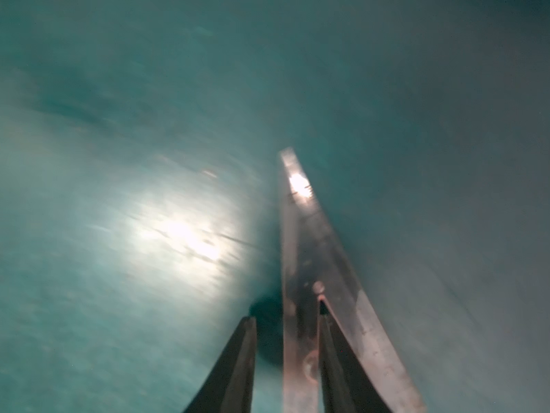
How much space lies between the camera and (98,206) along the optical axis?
0.097 m

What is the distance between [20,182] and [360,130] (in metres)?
0.141

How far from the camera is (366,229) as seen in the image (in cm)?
9.4

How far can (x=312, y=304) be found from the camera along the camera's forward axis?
0.327ft

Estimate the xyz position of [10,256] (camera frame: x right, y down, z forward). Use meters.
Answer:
(-0.116, 0.021, 0.102)

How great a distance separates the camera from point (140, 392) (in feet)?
0.358

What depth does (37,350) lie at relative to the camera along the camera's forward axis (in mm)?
108

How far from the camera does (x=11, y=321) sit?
10.6 centimetres

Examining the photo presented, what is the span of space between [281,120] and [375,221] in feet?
0.174

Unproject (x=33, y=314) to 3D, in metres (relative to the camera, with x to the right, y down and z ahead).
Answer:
(-0.109, 0.046, 0.105)

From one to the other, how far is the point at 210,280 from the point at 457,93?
119 mm

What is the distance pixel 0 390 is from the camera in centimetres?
11.2

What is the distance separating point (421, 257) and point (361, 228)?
1.08 inches

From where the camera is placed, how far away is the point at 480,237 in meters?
0.093
